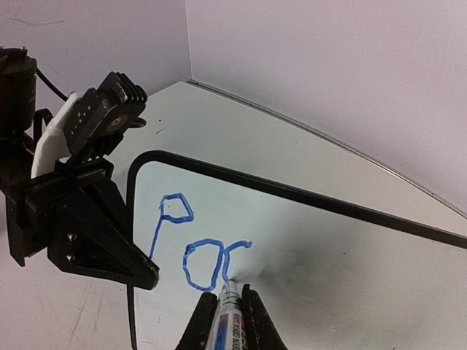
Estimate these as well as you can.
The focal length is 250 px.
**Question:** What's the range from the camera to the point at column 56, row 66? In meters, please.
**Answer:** 0.402 m.

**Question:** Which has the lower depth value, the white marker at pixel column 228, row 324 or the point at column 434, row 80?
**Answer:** The white marker at pixel column 228, row 324.

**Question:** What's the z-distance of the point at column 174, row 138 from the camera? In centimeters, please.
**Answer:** 48.8 cm.

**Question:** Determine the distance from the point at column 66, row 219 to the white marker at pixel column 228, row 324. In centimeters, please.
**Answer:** 12.5 cm.

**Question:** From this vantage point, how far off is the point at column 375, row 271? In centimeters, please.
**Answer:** 10.7 cm.

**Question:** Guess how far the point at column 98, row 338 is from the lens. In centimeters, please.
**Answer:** 22.4 cm.

